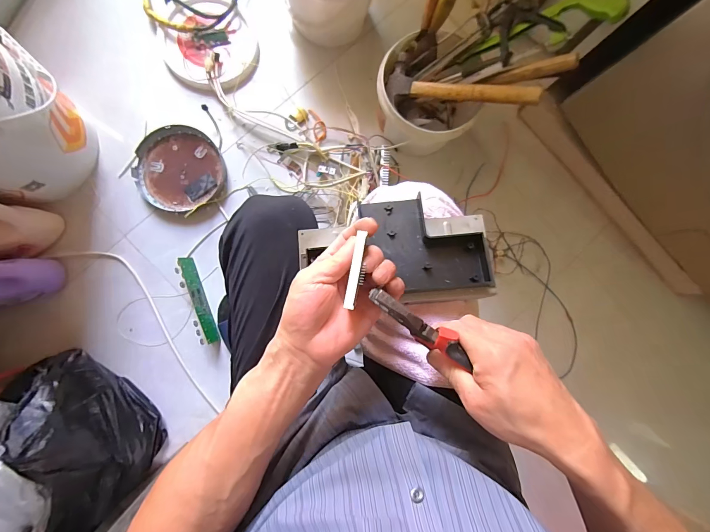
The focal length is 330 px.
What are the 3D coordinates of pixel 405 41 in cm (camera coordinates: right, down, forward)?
(10.7, -47.5, 69.6)

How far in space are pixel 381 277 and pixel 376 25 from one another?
0.83 metres

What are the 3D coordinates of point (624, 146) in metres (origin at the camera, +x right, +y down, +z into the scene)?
(0.574, -0.254, 0.702)

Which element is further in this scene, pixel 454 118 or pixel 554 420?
pixel 454 118

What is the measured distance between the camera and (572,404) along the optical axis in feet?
0.88

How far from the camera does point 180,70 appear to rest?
2.523 ft

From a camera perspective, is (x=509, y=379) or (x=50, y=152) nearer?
(x=509, y=379)

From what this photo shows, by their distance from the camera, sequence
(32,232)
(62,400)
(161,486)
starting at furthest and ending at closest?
(32,232)
(62,400)
(161,486)

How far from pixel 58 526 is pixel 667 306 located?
146.2 cm

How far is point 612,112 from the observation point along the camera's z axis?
0.69 metres

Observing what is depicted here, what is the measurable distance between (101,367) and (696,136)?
1.22 meters

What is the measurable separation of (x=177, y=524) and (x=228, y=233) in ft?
0.99

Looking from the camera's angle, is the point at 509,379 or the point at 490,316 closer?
the point at 509,379

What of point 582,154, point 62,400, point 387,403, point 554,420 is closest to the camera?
point 554,420

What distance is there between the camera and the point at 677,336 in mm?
1023

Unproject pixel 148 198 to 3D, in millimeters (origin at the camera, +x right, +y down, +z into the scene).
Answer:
(-480, -157, 767)

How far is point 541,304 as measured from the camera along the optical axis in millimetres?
830

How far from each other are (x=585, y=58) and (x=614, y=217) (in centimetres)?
37.8

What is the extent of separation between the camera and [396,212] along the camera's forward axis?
1.379ft

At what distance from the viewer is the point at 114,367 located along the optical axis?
0.74 m

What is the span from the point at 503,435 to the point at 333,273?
0.20m

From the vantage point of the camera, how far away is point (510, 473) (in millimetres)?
373

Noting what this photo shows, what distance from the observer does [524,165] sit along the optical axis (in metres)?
0.84
